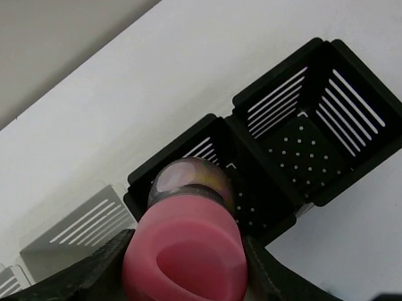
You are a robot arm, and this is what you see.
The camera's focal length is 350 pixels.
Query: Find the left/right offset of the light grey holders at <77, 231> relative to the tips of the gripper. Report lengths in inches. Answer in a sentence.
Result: The left/right displacement of the light grey holders at <77, 231> relative to the tool tip is 3.4 in to the left.
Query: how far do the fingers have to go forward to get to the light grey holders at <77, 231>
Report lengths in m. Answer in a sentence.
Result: Along the tool axis, the light grey holders at <77, 231> sits beyond the tool tip by 0.063 m.
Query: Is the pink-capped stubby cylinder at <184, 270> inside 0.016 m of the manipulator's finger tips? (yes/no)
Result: no
